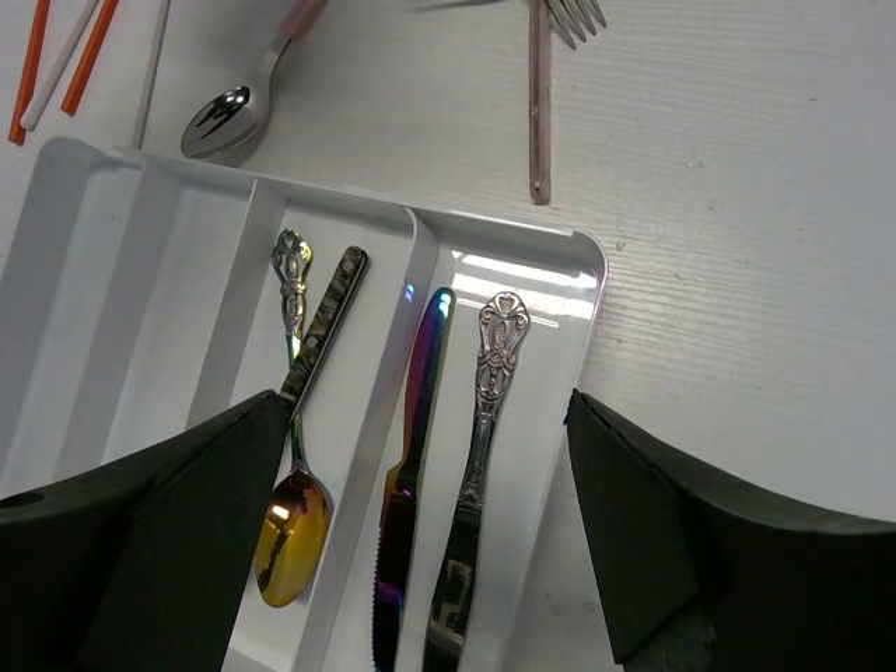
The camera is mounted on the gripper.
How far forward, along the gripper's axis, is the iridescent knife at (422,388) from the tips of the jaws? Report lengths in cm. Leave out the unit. 8.6
